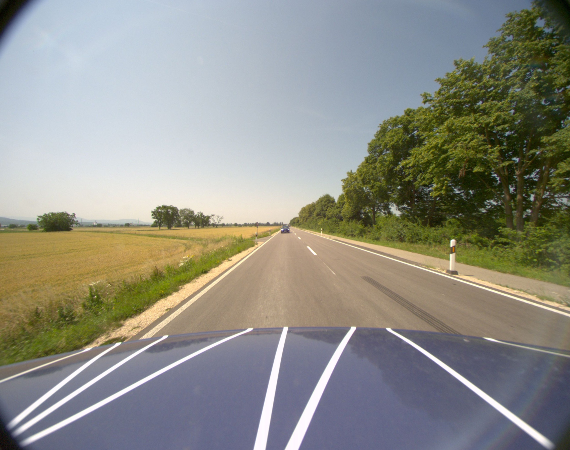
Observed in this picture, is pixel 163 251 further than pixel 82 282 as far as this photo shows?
Yes

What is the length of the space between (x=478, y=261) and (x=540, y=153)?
26.4ft

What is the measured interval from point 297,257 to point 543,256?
376 inches

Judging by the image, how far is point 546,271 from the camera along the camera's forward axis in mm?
7402

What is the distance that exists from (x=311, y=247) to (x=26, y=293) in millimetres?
13311

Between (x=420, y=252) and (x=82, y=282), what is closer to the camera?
(x=82, y=282)

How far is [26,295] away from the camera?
22.6 ft

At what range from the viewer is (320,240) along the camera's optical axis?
70.1 ft

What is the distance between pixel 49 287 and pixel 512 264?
1863 cm

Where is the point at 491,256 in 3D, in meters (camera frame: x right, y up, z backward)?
(9.94, -1.43, -9.71)

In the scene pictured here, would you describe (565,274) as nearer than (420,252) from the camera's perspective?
Yes

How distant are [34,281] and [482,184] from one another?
26.9 meters

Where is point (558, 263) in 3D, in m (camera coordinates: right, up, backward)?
(9.47, -1.27, -6.95)

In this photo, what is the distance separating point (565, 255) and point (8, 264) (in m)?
28.0

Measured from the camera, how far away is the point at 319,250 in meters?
12.8

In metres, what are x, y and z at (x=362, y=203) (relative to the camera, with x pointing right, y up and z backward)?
(12.28, 3.76, -32.15)

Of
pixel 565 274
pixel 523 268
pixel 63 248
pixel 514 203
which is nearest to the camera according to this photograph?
pixel 565 274

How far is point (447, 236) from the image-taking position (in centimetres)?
1270

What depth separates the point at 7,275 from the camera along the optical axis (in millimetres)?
10069

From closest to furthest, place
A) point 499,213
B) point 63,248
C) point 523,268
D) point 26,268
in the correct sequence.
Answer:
point 523,268 < point 26,268 < point 499,213 < point 63,248

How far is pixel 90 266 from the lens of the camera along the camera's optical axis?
12.2 metres

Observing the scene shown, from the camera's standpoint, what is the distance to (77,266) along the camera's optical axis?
1230 cm

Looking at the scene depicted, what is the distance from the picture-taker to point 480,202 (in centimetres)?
1703
